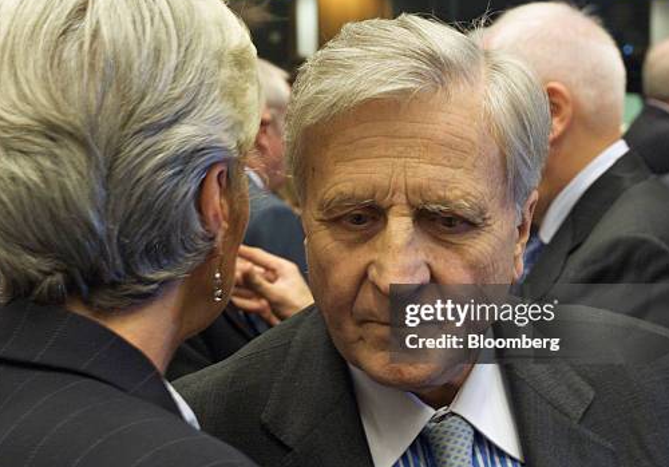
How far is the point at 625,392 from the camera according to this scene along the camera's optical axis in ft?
6.41

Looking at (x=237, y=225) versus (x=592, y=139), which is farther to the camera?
(x=592, y=139)

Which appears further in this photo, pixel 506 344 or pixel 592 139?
pixel 592 139

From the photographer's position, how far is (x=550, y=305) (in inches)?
89.6

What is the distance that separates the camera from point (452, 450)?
184 centimetres

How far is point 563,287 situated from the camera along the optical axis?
3.00 meters

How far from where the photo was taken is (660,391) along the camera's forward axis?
1.96m

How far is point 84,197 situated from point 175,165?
0.11 metres

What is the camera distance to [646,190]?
3370 millimetres

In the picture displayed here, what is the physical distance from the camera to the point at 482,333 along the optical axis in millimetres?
1907

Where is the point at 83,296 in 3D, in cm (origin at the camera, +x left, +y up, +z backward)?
(29, -7, -148)

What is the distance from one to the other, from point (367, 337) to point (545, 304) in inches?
25.5

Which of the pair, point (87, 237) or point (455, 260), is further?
point (455, 260)

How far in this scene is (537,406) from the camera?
1919 mm

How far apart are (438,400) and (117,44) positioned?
2.62 feet

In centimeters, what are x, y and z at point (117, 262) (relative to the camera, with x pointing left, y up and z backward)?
(25, -3, -145)

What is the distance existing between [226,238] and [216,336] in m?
1.28

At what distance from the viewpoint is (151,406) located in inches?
54.7

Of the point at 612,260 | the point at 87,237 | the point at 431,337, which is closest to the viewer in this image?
the point at 87,237

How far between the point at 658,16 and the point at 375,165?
198 cm

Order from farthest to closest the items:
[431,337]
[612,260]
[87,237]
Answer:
[612,260], [431,337], [87,237]

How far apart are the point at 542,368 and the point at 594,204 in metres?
1.48

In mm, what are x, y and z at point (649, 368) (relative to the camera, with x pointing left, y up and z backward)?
(-493, -211, -1985)
